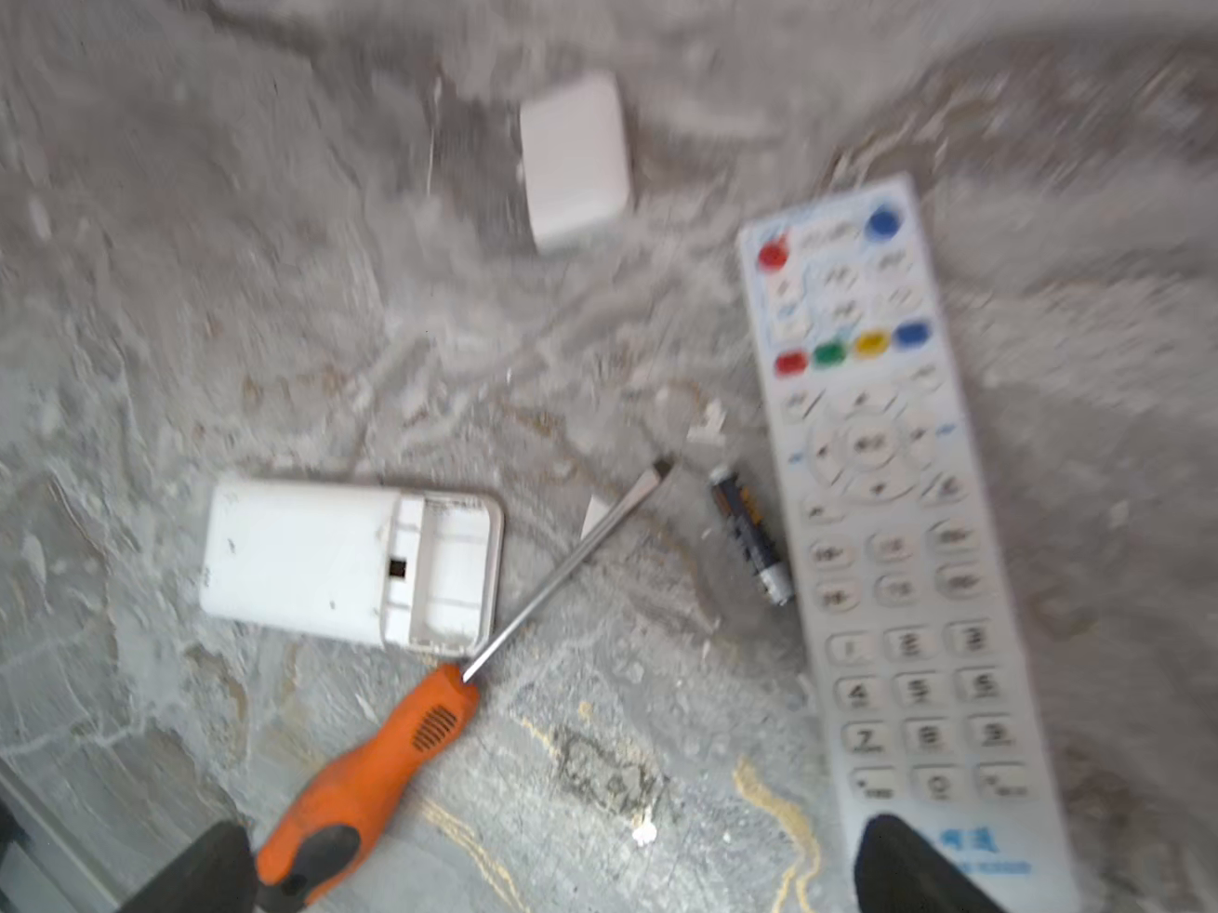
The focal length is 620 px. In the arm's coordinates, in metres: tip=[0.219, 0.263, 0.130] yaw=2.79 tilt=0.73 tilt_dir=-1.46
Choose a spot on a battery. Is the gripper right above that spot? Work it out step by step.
Battery: at (749, 535)
Going straight down, the gripper lands at: (678, 730)
Offset right in the image ≈ 0.026 m
Offset up in the image ≈ 0.056 m
Image right, in the arm's axes = (cos(yaw), sin(yaw)) = (cos(2.79), sin(2.79)) = (-0.939, 0.344)
Image up, in the arm's axes = (-sin(yaw), cos(yaw)) = (-0.344, -0.939)
Move = offset right * image right + offset up * image up = 0.026 * (-0.939, 0.344) + 0.056 * (-0.344, -0.939) = (-0.044, -0.044) m
Target = tip + move = (0.219, 0.263) + (-0.044, -0.044) = (0.175, 0.219) m
Length of the move = sqrt((-0.044)^2 + (-0.044)^2) = 0.062 m
Lined up (within 0.02 m)? 0.062 >= 0.02, so no
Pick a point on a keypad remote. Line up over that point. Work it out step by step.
Keypad remote: at (907, 530)
Going straight down, the gripper lands at: (678, 730)
Offset right in the image ≈ 0.067 m
Offset up in the image ≈ 0.053 m
Image right, in the arm's axes = (cos(yaw), sin(yaw)) = (cos(2.79), sin(2.79)) = (-0.939, 0.344)
Image up, in the arm's axes = (-sin(yaw), cos(yaw)) = (-0.344, -0.939)
Move = offset right * image right + offset up * image up = 0.067 * (-0.939, 0.344) + 0.053 * (-0.344, -0.939) = (-0.081, -0.027) m
Target = tip + move = (0.219, 0.263) + (-0.081, -0.027) = (0.138, 0.236) m
Length of the move = sqrt((-0.081)^2 + (-0.027)^2) = 0.085 m
Lined up before the move (within 0.02 m)? 0.085 >= 0.02, so no
